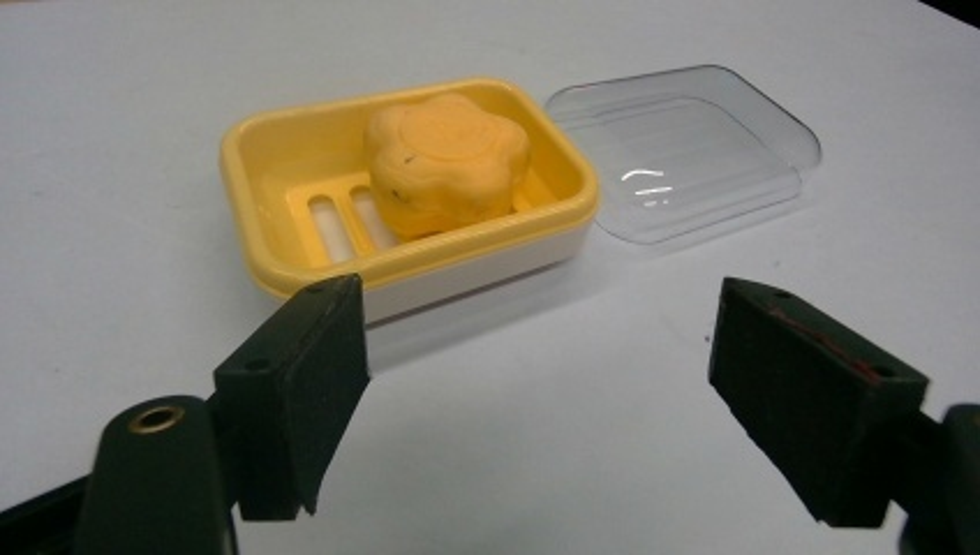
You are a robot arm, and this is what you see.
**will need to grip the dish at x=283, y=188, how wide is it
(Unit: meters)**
about 0.13m

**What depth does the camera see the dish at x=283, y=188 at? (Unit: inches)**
about 8in

